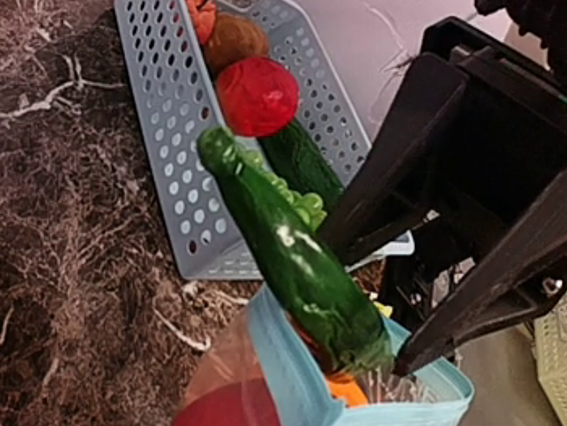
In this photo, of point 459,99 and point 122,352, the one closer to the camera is point 459,99.
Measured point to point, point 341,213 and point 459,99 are two inches apart.
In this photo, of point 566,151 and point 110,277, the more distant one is point 110,277.
